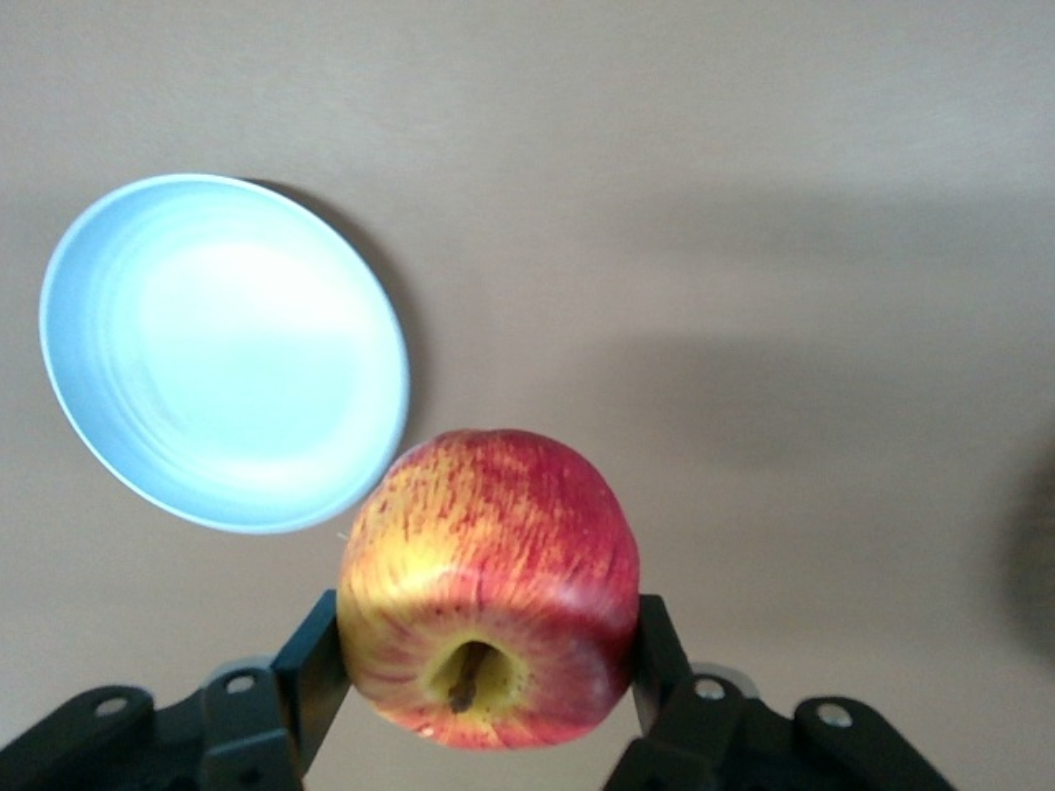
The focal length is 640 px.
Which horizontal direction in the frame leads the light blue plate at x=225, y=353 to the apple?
right

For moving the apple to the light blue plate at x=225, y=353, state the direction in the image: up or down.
up

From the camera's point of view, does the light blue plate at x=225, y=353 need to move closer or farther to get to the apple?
closer

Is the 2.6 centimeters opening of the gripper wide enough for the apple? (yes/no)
no

